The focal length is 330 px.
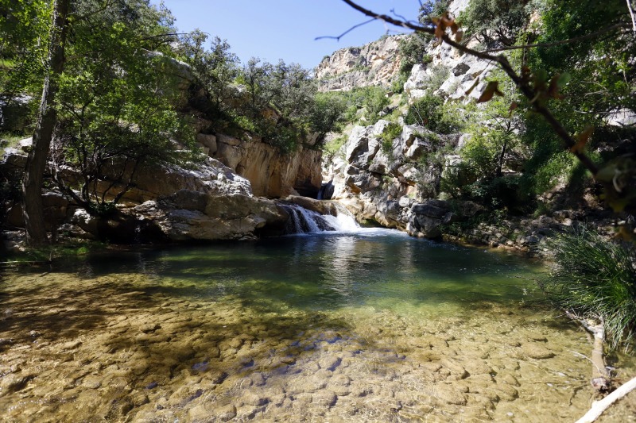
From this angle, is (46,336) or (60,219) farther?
(60,219)

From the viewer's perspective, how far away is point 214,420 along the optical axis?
3.12 meters

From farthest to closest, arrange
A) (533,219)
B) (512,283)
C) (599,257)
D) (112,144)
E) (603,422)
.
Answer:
(533,219) → (112,144) → (512,283) → (599,257) → (603,422)

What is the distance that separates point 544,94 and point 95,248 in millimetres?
13791

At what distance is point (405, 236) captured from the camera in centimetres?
2000

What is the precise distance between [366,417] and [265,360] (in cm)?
152

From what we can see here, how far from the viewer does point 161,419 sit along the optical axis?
3088 mm

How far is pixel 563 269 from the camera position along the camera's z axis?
19.9ft

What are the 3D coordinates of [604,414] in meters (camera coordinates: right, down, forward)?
(2.62, 1.86, 3.02)

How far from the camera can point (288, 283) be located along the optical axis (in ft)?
26.7

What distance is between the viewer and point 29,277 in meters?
7.58

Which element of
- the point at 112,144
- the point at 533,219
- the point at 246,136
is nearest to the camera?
the point at 112,144

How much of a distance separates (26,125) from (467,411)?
1644 centimetres

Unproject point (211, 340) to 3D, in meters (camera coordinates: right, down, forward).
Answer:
(-1.52, 1.85, 4.71)

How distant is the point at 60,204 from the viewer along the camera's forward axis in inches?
499

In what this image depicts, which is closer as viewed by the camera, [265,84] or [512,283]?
[512,283]

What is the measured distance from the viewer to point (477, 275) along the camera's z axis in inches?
380

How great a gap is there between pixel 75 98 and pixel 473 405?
12330 millimetres

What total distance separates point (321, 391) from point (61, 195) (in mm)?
13724

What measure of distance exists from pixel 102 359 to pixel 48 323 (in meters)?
1.74

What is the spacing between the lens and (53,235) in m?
11.5

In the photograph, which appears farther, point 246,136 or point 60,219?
point 246,136

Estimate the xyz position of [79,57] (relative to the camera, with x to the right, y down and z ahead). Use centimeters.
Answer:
(-751, -486, 1040)
